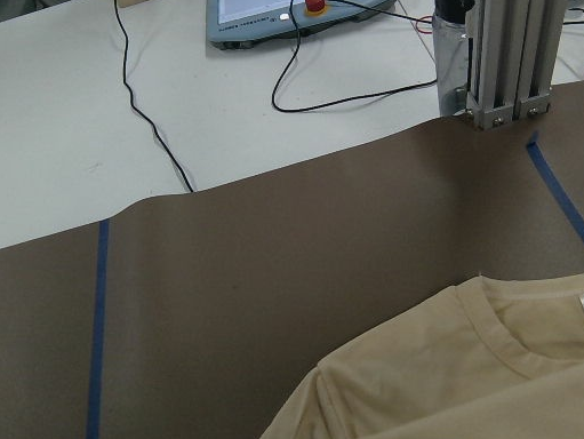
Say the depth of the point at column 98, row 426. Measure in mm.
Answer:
400 mm, roughly.
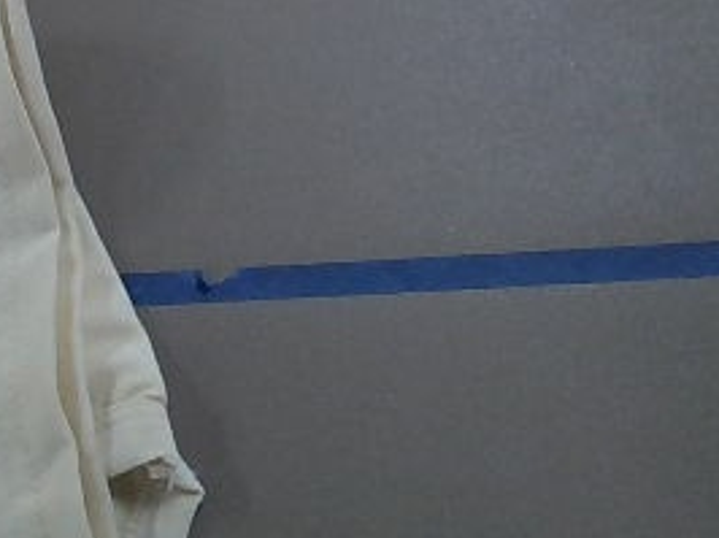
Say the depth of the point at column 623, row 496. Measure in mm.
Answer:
327 mm, roughly.
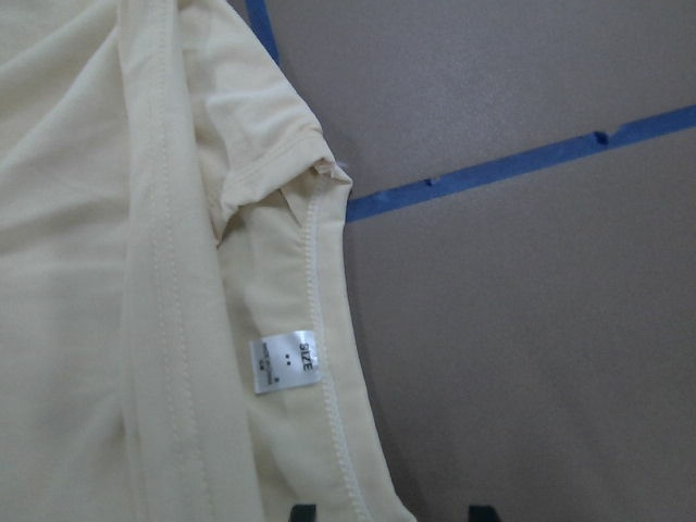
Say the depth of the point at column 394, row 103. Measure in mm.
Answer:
231 mm, roughly.
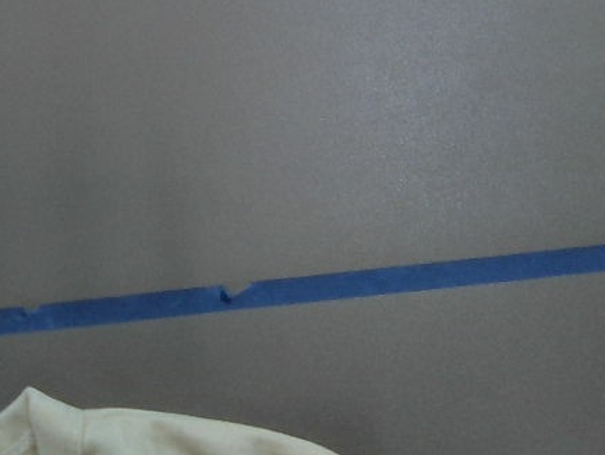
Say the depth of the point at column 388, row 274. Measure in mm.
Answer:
242 mm, roughly.
